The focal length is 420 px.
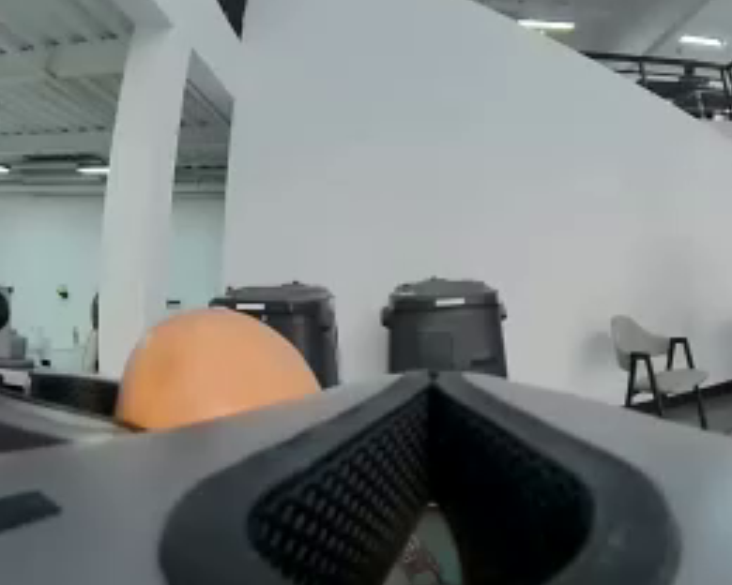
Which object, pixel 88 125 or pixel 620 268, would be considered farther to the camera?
pixel 88 125

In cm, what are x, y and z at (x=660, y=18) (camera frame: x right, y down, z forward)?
(473.7, -420.1, 482.5)

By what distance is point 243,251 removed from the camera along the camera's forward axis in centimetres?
264.3

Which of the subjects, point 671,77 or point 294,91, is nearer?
point 294,91

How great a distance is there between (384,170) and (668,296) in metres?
2.193

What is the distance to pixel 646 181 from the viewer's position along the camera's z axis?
2546 millimetres

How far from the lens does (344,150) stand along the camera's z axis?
257.8 cm

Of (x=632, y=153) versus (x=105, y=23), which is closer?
(x=105, y=23)

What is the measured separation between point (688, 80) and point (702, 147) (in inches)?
107.34

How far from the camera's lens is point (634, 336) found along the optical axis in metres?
2.215

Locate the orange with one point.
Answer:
[215, 369]

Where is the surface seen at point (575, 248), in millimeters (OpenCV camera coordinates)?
(1365, -235, 2591)

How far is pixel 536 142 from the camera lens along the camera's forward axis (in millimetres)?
2529

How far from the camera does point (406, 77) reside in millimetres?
2524

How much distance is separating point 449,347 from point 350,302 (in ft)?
2.834

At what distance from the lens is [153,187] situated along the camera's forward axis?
1.776m

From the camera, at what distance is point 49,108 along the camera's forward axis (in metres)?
3.140

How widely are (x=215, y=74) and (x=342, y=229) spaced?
1.204 metres
